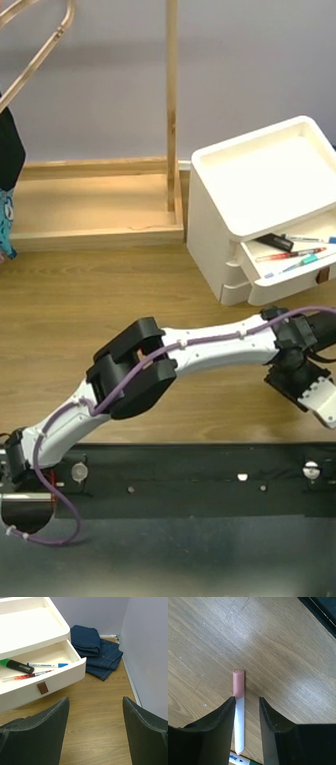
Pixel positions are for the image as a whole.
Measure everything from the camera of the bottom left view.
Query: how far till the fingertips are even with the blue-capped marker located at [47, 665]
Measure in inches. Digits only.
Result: 9.1
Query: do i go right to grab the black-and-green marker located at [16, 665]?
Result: no
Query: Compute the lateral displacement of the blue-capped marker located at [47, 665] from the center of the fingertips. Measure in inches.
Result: left by 6.2
